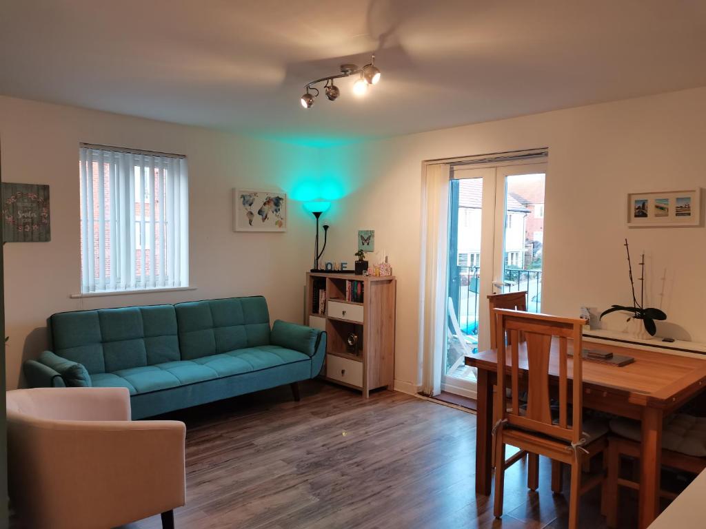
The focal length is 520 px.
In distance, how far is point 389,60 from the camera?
275 cm

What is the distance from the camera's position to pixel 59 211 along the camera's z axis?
3.85 meters

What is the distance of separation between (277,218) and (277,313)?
3.20 ft

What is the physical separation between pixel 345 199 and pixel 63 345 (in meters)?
2.88

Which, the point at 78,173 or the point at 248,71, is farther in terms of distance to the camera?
the point at 78,173

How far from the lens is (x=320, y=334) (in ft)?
15.0

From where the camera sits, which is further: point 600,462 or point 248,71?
point 600,462

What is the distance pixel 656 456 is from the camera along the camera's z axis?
2336 millimetres

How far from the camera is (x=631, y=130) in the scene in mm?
3441

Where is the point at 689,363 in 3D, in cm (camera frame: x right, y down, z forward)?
(185, 54, 284)

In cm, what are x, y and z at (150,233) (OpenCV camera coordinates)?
(-171, -27, 436)

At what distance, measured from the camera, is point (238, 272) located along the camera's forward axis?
496cm

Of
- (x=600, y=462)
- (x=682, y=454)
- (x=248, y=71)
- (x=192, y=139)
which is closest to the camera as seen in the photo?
(x=682, y=454)

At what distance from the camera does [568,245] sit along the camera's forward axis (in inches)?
149

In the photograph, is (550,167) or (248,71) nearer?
(248,71)

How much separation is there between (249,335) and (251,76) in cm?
243

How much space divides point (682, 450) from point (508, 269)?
2.07 m

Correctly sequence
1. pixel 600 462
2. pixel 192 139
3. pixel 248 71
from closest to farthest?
pixel 248 71, pixel 600 462, pixel 192 139

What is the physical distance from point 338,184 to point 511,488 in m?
3.38

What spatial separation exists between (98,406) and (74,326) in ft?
4.12

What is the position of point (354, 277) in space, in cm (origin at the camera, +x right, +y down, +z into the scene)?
(1, 12, 471)

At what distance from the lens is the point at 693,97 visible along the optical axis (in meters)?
3.20

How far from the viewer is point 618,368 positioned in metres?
2.69
